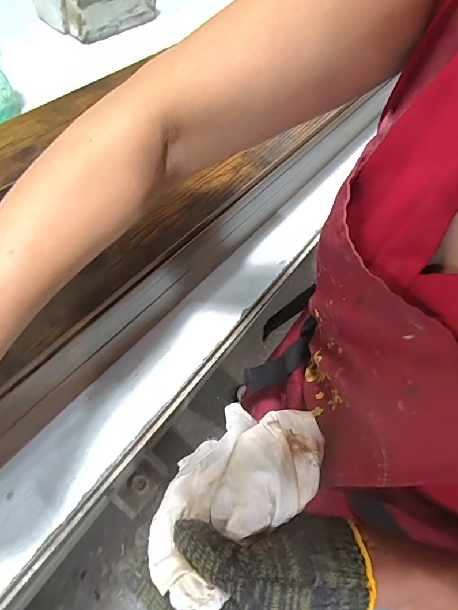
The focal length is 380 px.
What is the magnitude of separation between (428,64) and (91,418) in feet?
1.336

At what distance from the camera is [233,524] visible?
0.267 m

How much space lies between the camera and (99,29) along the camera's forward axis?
0.782 meters

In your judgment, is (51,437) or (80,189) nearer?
(80,189)

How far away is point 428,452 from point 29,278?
0.761 feet

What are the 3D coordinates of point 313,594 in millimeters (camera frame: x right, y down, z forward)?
(50, 178, 244)

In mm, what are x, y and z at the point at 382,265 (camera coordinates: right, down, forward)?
(86, -23, 228)

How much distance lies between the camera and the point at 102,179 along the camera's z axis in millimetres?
224

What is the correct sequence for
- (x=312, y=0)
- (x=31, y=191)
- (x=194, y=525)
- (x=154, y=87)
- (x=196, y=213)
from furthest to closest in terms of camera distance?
1. (x=196, y=213)
2. (x=194, y=525)
3. (x=154, y=87)
4. (x=31, y=191)
5. (x=312, y=0)

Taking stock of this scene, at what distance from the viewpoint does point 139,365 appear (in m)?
0.446

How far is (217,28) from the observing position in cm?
22.2

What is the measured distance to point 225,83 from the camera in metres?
0.220

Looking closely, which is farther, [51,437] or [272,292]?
[272,292]

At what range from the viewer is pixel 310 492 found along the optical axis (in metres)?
0.279

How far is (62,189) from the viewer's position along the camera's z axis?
0.707ft

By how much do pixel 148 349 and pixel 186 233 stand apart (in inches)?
6.37

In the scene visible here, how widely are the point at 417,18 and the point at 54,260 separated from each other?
0.739ft

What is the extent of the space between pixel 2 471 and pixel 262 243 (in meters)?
0.433

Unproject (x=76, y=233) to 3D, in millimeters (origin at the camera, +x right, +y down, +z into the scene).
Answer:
(-90, -42, 218)

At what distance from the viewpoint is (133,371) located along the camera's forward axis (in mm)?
442

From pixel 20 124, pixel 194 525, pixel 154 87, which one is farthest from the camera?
pixel 20 124

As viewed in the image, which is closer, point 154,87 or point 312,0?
point 312,0

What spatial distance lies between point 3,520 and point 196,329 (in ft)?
0.907
